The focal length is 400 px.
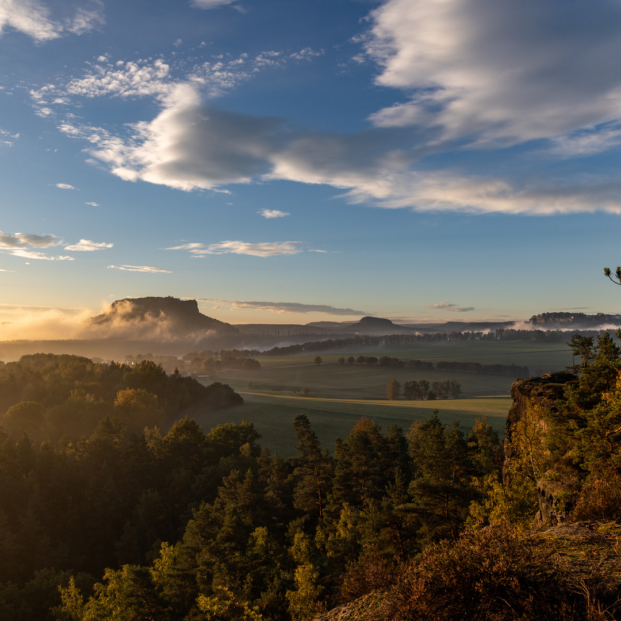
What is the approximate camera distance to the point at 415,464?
192 feet

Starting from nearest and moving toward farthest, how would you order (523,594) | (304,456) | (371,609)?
(523,594), (371,609), (304,456)

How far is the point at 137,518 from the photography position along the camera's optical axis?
60.7 meters

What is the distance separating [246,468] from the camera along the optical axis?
71.5 metres

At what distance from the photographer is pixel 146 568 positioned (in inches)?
1303

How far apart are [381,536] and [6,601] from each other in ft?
130

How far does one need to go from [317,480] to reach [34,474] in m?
49.0

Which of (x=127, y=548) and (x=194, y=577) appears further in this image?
(x=127, y=548)

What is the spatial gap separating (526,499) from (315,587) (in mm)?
18243

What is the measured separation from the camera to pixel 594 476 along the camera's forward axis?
21984mm

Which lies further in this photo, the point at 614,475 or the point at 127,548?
the point at 127,548

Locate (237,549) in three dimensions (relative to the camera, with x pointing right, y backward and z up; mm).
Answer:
(-6767, -36750, -22227)

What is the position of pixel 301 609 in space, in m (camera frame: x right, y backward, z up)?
(-0.63, -28.09, -21.29)

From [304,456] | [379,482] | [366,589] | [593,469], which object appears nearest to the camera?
[366,589]

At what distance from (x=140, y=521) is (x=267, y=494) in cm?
2480

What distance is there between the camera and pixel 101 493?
64.2 meters

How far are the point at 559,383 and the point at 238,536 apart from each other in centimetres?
3509

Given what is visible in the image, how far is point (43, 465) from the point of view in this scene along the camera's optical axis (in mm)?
66500

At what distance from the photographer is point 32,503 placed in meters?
60.2

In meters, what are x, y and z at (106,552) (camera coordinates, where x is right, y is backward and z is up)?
(-30.07, -58.28, -35.76)

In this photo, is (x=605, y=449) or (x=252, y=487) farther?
(x=252, y=487)

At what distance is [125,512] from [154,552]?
48.5 feet

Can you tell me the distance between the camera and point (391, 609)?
30.7 feet
